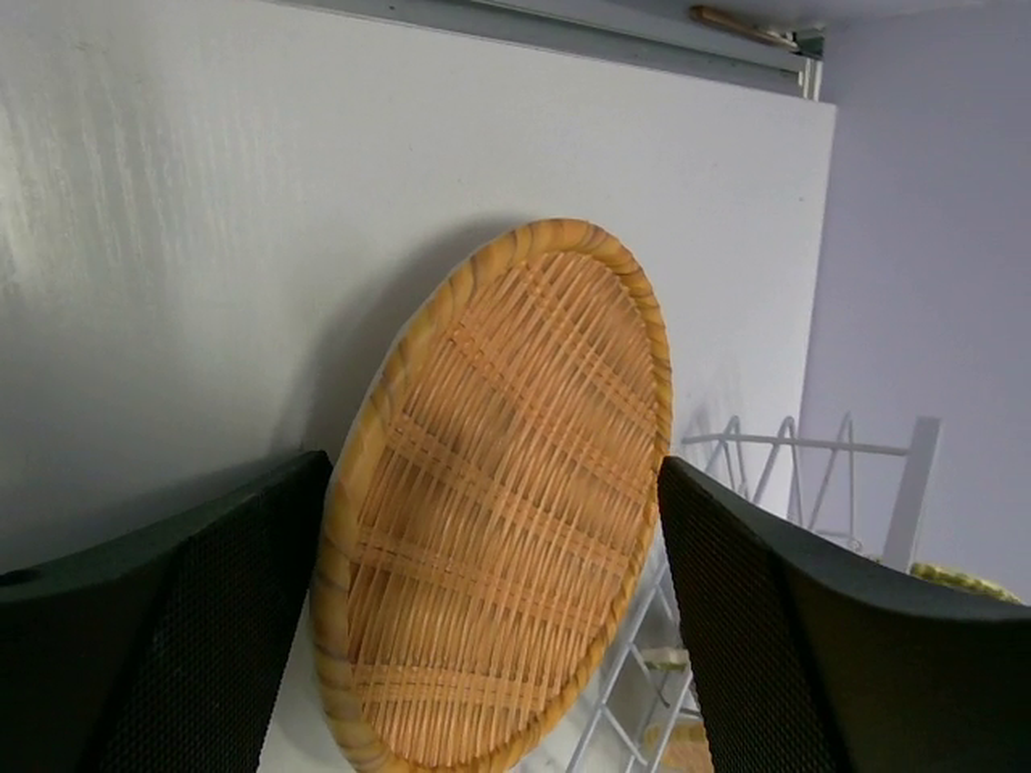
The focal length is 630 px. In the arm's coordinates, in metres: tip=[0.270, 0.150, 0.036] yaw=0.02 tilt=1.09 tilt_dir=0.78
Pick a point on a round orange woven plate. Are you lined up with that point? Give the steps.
Round orange woven plate: pixel (488, 527)
Spot straight below the gripper: (430, 450)
Offset right in the picture ≈ 0.023 m
Offset up in the picture ≈ -0.030 m
Picture right, in the arm's axes = (cos(yaw), sin(yaw)) = (cos(0.02), sin(0.02)) = (1.000, 0.020)
Picture up, in the arm's axes = (-sin(yaw), cos(yaw)) = (-0.020, 1.000)
Move = offset right * picture right + offset up * picture up = 0.023 * (1.000, 0.020) + (-0.030) * (-0.020, 1.000) = (0.024, -0.030) m
Target = tip + move = (0.270, 0.150) + (0.024, -0.030) = (0.294, 0.120) m
Length of the move = sqrt(0.024^2 + (-0.030)^2) = 0.038 m
Lined up (within 0.02 m)? 0.038 >= 0.02, so no
